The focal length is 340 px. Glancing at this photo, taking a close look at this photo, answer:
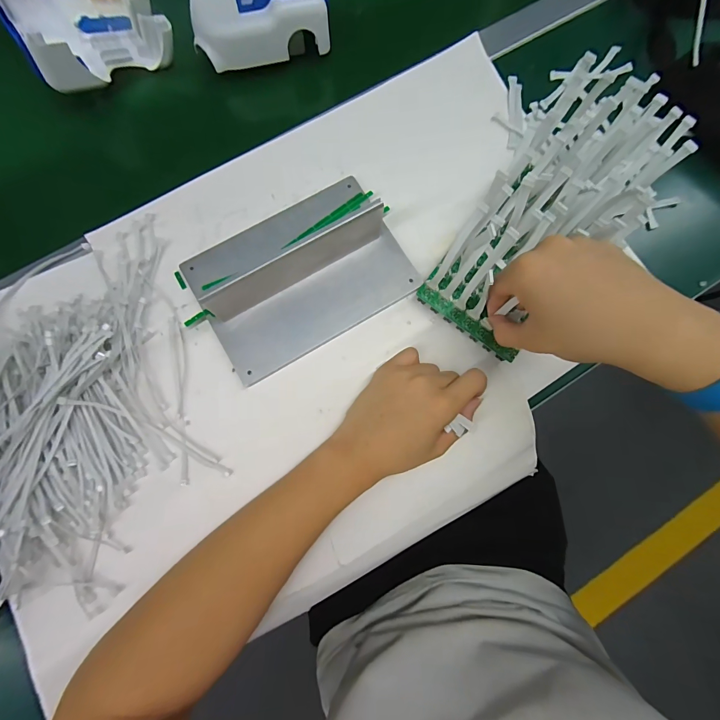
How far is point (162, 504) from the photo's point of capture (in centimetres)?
30.9

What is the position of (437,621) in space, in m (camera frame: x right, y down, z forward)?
(0.079, 0.269, 0.349)

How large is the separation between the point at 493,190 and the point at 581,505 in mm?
920

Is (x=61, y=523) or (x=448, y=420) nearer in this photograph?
(x=448, y=420)

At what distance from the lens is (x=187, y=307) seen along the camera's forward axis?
0.337 meters

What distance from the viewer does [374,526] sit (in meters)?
0.319

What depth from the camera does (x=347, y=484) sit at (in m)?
0.274

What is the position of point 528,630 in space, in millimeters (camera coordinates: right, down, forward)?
(168, 269, 338)

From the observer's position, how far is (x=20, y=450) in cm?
29.1

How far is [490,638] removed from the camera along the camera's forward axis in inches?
12.95

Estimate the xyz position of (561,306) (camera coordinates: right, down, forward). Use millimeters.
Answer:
(131, -35, 221)

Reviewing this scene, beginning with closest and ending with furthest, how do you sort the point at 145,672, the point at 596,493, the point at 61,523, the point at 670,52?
the point at 145,672
the point at 61,523
the point at 670,52
the point at 596,493

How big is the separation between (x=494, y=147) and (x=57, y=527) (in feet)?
1.864

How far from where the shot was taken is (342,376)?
0.331 m

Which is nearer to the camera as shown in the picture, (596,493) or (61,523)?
(61,523)

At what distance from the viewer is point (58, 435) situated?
30.0 cm

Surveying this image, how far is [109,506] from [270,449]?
0.148m

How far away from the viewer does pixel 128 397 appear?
12.57 inches

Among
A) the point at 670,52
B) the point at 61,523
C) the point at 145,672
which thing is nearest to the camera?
the point at 145,672

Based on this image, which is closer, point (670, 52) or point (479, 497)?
point (479, 497)

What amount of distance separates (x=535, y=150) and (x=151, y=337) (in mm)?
385

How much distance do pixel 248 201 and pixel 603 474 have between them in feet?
3.156

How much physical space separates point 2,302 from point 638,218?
57.4 cm
